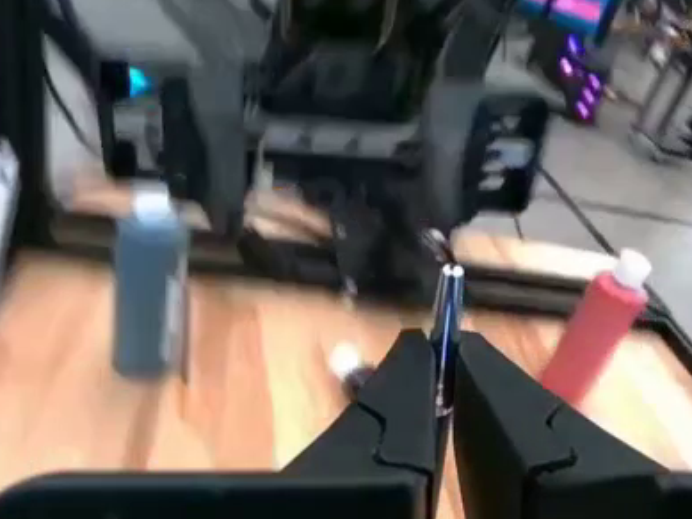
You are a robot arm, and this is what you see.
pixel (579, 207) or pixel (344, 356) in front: pixel (344, 356)
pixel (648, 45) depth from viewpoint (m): 4.64
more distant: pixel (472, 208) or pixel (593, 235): pixel (593, 235)
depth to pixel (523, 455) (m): 0.06
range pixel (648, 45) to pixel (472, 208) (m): 5.35
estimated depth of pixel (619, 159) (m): 4.14
